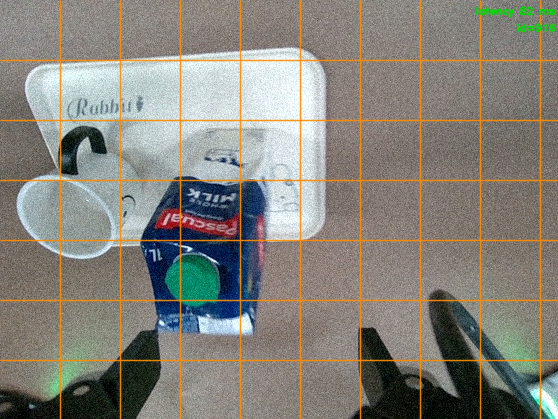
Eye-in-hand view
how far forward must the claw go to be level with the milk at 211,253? About 0.043 metres
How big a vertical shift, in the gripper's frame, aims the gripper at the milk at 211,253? Up by 0.029 metres
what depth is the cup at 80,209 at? About 0.387 metres
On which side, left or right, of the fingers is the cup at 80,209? Left
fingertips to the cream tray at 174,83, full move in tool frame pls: Left by 0.096 metres / up by 0.168 metres / forward by 0.202 metres
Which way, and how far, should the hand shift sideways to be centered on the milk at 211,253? Left by 0.030 metres
